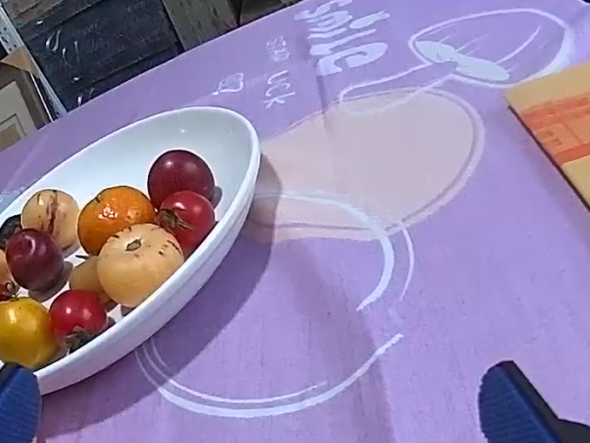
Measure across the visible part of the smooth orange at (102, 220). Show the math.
Real span ≈ 4.5 cm
Opposite edges: (78, 234), (145, 196)
Span in pixels = √((145 − 78)² + (234 − 196)²) = 77 px
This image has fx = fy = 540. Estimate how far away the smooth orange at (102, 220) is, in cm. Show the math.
Distance = focal length × real span / span in pixels = 540 × 4.5 / 77 = 31.6 cm
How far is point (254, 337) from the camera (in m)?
0.237
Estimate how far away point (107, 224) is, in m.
0.292
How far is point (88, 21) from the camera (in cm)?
132.9
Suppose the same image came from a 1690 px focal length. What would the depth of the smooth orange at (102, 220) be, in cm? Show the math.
Distance = focal length × real span / span in pixels = 1690 × 4.5 / 77 = 98.8 cm
